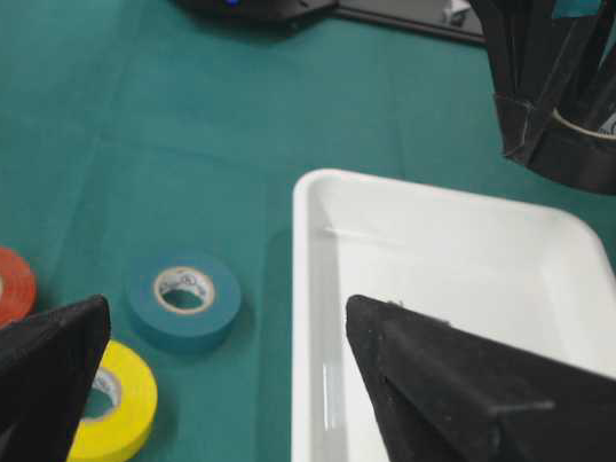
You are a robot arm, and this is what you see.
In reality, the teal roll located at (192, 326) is 67mm wide.
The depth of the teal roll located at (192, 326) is 432mm.
